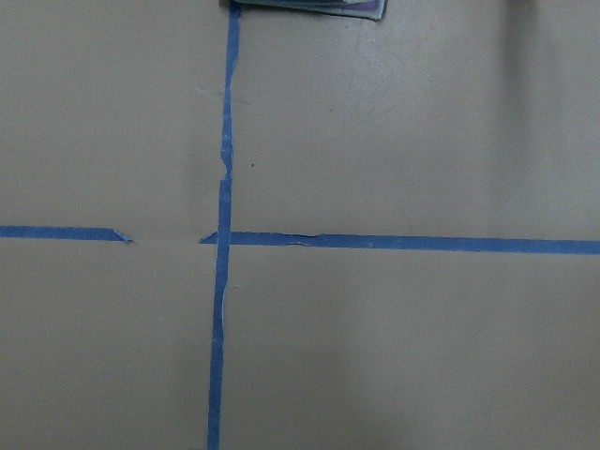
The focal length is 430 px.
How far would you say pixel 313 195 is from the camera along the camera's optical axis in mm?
333

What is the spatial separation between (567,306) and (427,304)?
3.93 inches

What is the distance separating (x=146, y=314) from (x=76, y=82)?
0.20 metres

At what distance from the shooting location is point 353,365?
1.059ft

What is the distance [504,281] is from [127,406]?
300mm

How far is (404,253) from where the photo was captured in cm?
32.4

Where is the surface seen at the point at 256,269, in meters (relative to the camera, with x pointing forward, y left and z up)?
(0.333, 0.034, -0.035)

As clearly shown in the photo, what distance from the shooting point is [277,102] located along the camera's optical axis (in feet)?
1.11

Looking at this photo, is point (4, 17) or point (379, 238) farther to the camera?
point (4, 17)

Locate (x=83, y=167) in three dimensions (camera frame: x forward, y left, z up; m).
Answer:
(0.350, 0.175, 0.045)

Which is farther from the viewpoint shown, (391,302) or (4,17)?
(4,17)

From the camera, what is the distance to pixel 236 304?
0.33 meters

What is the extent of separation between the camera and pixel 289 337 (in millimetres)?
328

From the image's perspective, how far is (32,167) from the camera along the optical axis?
0.35 metres

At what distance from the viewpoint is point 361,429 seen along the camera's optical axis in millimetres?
319

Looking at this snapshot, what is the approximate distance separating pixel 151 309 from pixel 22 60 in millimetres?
235

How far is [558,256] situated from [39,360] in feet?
1.33

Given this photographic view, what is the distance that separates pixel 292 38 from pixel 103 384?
309 millimetres

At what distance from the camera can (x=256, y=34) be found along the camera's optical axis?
0.34 m

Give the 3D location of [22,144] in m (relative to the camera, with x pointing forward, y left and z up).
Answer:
(0.356, 0.230, 0.065)

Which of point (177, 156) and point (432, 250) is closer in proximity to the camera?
point (432, 250)
